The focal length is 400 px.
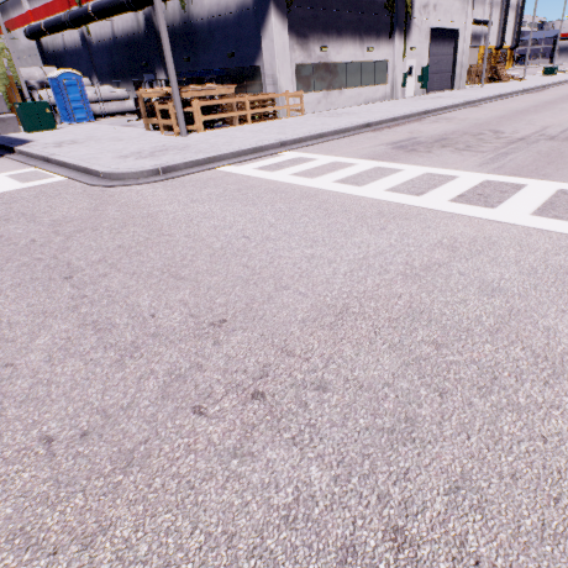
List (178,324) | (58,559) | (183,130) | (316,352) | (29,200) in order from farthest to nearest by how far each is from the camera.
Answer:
(183,130) > (29,200) > (178,324) > (316,352) > (58,559)

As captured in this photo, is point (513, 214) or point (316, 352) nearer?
point (316, 352)

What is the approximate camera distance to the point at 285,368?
3.45 m

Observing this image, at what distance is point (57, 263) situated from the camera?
5994mm

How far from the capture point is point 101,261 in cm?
593

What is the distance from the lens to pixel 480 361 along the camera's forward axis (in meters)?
3.25

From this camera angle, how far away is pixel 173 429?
3.01 m

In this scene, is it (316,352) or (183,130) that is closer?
(316,352)

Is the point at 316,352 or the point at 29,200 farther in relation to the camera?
the point at 29,200

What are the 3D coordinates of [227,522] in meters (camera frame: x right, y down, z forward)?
(-0.31, 1.36, 2.34)

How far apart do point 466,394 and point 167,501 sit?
2196 mm

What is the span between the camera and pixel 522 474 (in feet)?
7.69

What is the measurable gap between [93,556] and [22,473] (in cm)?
91

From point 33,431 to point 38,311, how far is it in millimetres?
2025

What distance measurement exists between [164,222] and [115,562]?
5752 mm

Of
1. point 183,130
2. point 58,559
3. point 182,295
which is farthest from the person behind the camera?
point 183,130

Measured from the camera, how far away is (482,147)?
11.1 m

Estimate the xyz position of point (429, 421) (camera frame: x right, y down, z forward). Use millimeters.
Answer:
(1045, 982, 2776)

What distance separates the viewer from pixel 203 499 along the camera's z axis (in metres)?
2.49

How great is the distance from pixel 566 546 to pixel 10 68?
113 ft

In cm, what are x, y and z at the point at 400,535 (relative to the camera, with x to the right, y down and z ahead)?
(64, 137, 215)

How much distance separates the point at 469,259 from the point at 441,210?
6.57 ft

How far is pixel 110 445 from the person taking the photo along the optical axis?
9.67ft
